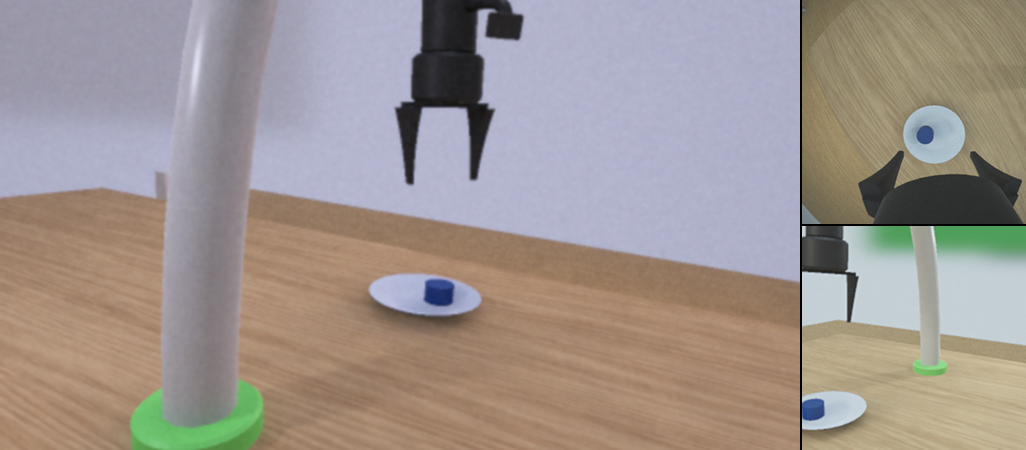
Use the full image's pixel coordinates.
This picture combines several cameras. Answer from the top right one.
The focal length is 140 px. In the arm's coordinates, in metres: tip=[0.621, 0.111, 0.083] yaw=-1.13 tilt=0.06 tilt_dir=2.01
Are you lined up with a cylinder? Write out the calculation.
Cylinder: at (925, 134)
Spot straight below the gripper: (938, 122)
Gap right in the picture ≈ -0.029 m
Gap up in the picture ≈ -0.024 m
Picture right, in the arm's axes = (cos(yaw), sin(yaw)) = (cos(-1.13), sin(-1.13)) = (0.427, -0.904)
Picture up, in the arm's axes = (-sin(yaw), cos(yaw)) = (0.904, 0.427)
Move = gap right * picture right + gap up * picture up = -0.029 * (0.427, -0.904) + (-0.024) * (0.904, 0.427) = (-0.034, 0.016) m
New position = tip + move = (0.621, 0.111) + (-0.034, 0.016) = (0.587, 0.127) m
Length of the move = sqrt((-0.034)^2 + 0.016^2) = 0.038 m
Lined up (within 0.02 m)? 0.038 >= 0.02, so no
